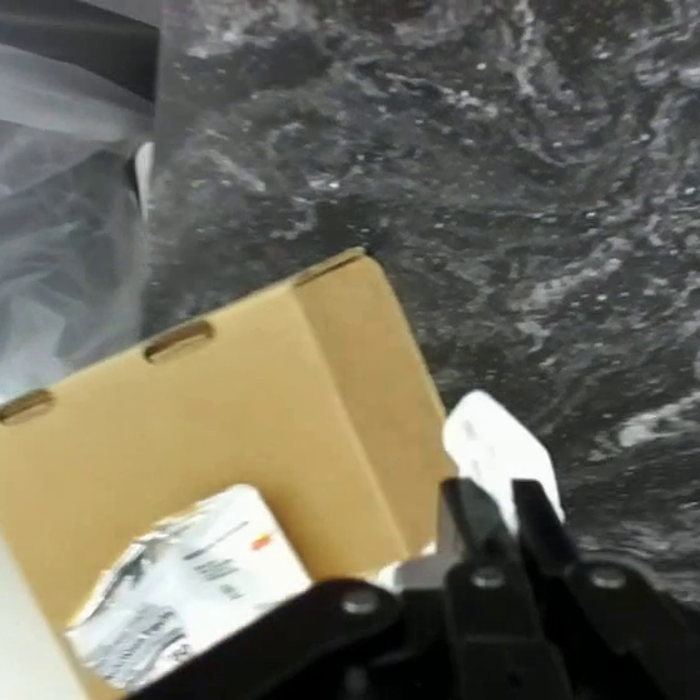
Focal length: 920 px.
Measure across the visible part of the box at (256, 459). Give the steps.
Real size ≈ 22.8 cm
Opposite edges: (19, 565), (431, 382)
Apparent size = √((431 − 19)² + (565 − 382)²) = 451 px
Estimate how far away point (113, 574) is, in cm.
41.7
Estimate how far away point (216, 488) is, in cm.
39.9
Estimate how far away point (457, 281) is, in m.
0.406
